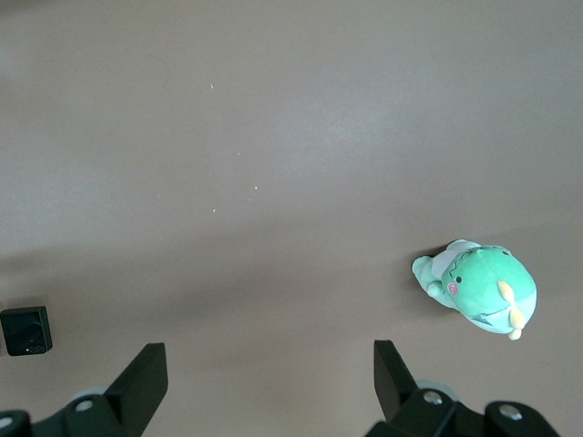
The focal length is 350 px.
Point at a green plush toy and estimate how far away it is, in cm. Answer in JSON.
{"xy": [472, 278], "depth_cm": 43.5}
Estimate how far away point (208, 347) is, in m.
0.63
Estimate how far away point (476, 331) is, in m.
0.62
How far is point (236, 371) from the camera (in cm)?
63.6
